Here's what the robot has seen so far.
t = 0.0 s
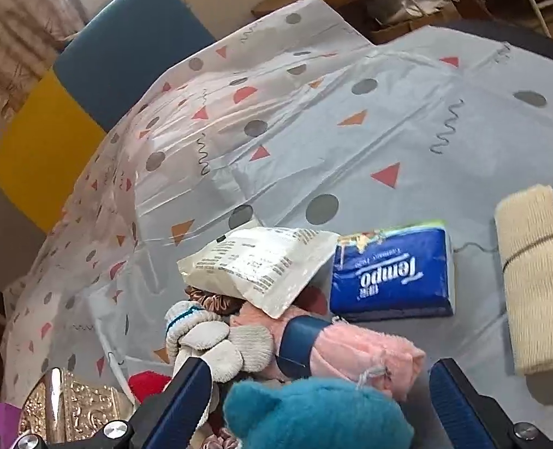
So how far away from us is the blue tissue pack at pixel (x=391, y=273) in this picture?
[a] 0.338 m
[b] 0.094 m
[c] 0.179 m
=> c
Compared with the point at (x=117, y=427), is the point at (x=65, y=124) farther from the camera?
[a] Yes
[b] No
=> a
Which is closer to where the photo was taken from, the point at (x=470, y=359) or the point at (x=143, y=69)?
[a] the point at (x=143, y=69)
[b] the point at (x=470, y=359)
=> b
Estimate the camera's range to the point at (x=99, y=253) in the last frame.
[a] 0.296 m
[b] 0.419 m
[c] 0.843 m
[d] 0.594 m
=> d
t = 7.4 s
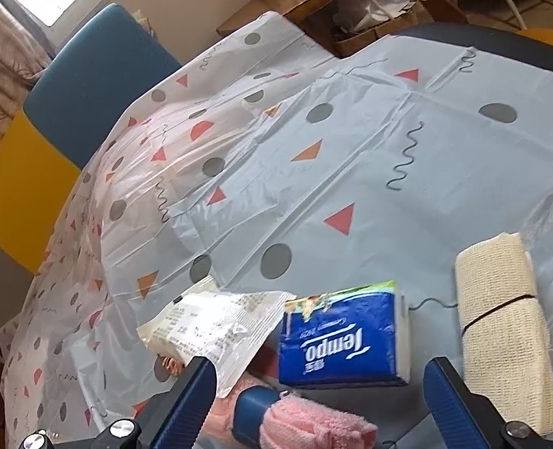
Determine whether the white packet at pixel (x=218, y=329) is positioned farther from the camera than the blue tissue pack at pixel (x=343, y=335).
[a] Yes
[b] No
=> a
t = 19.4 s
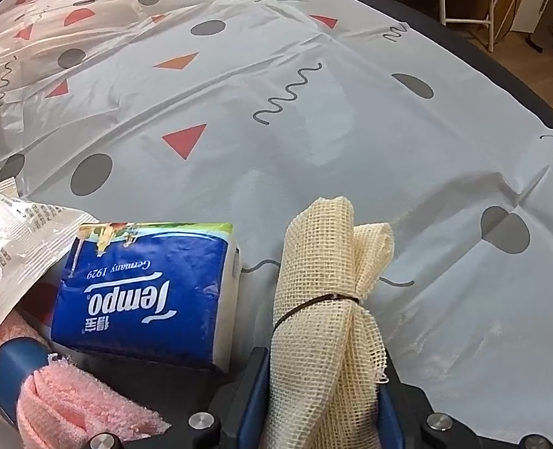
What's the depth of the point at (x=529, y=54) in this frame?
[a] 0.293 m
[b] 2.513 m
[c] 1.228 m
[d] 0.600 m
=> c
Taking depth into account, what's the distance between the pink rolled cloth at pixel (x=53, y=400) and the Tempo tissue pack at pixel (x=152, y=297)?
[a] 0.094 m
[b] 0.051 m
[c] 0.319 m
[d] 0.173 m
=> b
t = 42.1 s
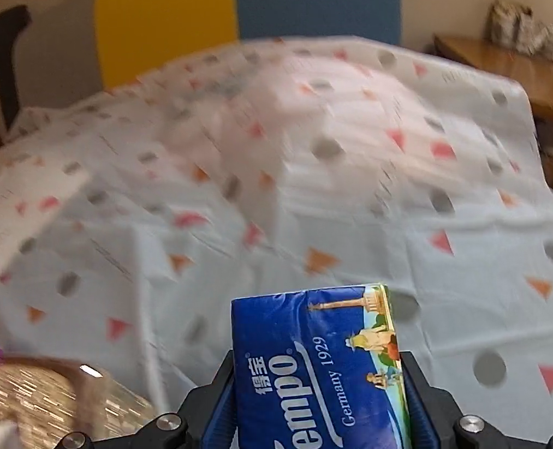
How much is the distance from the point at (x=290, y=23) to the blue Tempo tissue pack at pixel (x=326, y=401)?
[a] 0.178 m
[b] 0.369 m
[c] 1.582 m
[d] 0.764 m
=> d
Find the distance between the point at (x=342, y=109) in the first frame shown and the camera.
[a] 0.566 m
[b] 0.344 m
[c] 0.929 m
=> b
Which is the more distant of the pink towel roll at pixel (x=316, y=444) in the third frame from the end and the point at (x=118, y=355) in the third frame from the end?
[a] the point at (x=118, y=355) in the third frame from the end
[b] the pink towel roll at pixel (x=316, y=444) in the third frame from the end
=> a
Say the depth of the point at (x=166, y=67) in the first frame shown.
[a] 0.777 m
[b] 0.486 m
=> a
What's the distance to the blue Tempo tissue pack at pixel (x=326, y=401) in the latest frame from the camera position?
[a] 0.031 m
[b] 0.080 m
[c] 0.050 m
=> b
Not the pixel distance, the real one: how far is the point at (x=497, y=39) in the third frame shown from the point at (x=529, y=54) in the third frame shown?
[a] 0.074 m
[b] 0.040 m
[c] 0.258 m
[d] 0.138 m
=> c
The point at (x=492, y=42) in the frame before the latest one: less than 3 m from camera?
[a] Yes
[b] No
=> a
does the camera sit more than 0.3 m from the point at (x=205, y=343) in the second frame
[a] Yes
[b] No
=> b
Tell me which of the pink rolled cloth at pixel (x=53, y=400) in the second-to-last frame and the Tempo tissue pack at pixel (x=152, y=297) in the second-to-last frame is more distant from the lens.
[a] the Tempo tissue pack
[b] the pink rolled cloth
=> a
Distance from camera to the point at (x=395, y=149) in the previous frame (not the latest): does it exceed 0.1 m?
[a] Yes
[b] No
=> a
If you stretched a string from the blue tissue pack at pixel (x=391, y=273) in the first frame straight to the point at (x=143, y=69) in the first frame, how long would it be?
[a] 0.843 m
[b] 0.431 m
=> a
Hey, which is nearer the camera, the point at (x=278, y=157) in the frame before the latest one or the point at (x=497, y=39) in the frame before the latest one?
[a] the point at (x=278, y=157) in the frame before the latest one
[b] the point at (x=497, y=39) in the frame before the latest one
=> a
